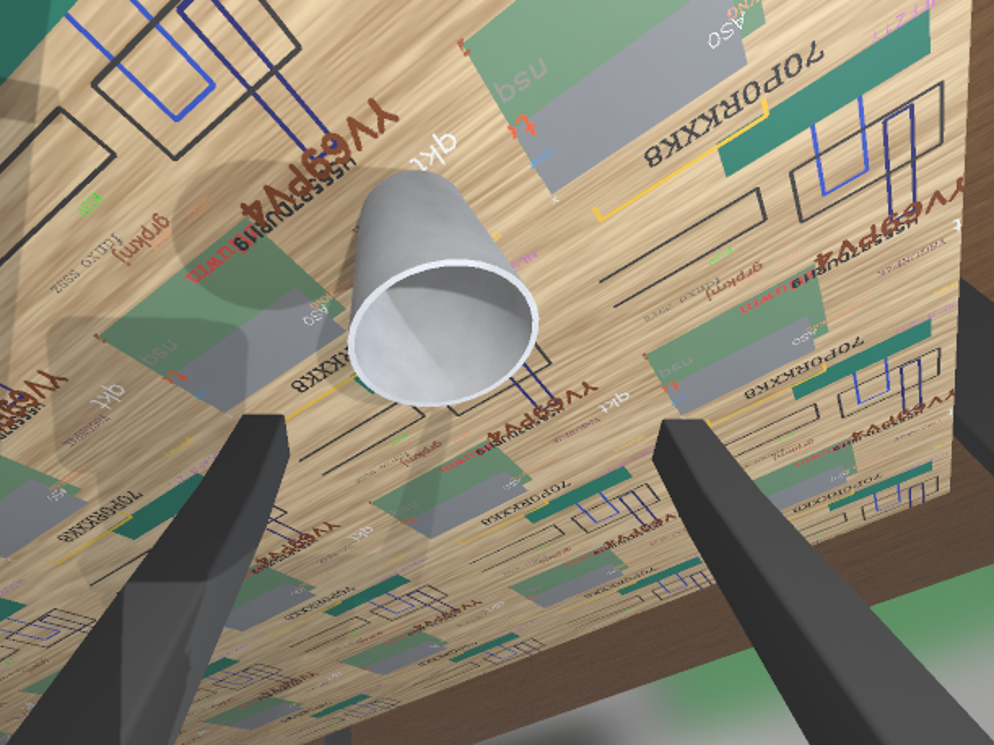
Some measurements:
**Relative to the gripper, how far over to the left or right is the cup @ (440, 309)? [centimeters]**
0.6 centimetres to the left

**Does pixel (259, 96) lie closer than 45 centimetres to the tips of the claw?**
yes

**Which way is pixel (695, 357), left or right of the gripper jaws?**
right

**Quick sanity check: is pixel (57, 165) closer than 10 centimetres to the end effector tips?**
no

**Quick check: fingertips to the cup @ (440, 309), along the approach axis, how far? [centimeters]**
19.3 centimetres

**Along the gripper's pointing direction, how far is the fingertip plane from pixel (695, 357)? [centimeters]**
29.3 centimetres

